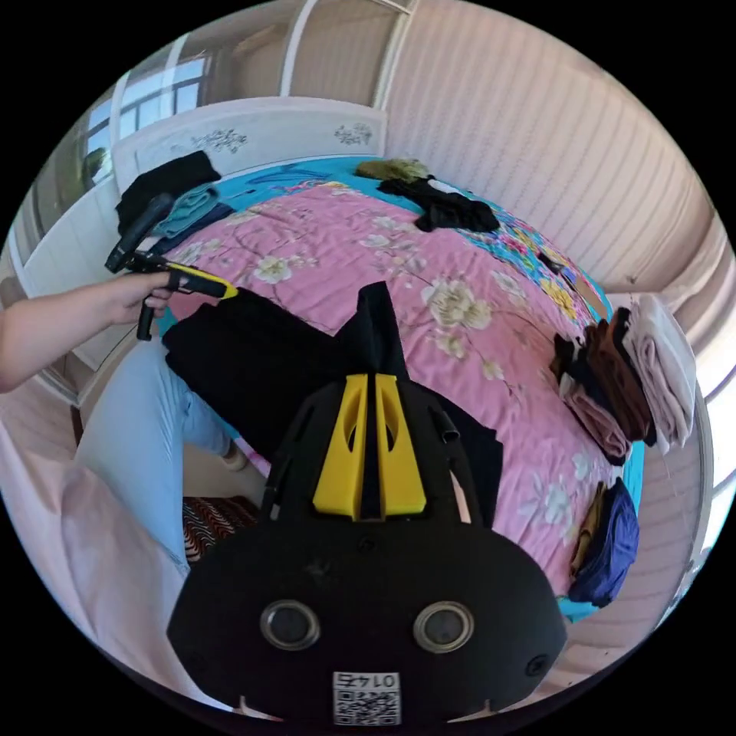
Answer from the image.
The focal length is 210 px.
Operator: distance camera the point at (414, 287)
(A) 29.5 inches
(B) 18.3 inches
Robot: B
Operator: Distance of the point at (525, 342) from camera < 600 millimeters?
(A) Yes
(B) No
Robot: A
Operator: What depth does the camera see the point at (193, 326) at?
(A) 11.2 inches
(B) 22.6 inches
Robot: A
